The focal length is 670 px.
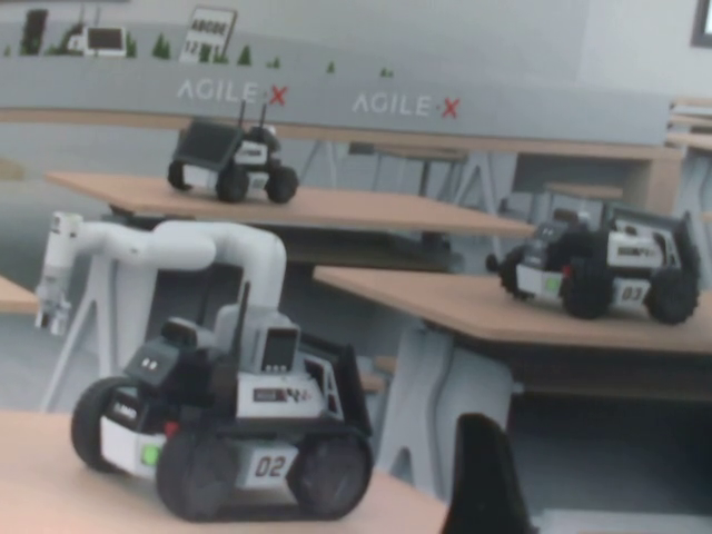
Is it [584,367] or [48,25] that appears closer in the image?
[584,367]

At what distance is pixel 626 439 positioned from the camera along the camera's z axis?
0.13m

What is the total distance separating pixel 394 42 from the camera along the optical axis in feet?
0.50

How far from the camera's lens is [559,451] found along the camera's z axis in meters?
0.13

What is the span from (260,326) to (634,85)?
9.4 cm

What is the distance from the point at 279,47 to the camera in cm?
15.7

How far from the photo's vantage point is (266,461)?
0.14 m

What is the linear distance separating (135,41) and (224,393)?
0.290 ft

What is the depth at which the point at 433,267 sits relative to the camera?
14.3 centimetres

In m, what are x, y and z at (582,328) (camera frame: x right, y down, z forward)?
(0.046, 0.009, 0.136)

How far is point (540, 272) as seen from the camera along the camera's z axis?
5.54 inches

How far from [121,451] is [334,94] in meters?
0.09

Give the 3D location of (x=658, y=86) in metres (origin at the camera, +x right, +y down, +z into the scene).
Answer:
(0.063, -0.041, 0.141)

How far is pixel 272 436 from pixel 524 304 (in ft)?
0.20

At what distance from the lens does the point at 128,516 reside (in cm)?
14.5

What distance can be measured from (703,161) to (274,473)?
4.28 inches

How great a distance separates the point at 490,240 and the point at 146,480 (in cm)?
9.2

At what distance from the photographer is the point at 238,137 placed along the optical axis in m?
0.15

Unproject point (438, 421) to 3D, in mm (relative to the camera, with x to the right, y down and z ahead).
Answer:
(17, 29, 138)
